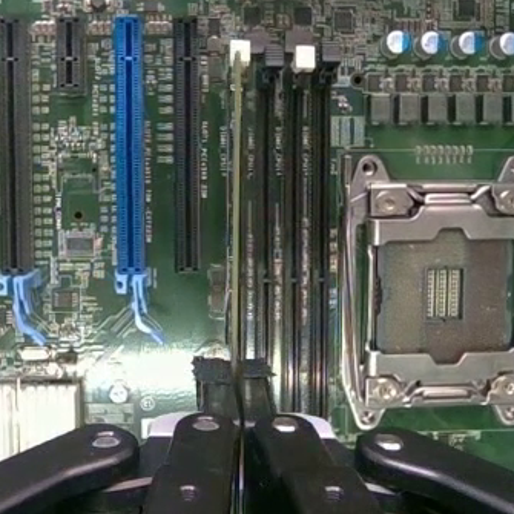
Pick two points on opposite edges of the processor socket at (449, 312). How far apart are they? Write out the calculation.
Real size ≈ 8.4 cm
Edge pixels: (449, 181), (449, 404)
Size in pixels = 404 - 181 = 223 px
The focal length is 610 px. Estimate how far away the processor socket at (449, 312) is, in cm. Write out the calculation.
Distance = focal length · real size / size in pixels = 610 · 8.4 / 223 = 23.0 cm
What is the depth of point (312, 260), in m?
0.23
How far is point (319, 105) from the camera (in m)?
0.22
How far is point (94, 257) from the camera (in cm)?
22.4
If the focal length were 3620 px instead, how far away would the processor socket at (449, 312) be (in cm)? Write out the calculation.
Distance = focal length · real size / size in pixels = 3620 · 8.4 / 223 = 136.4 cm
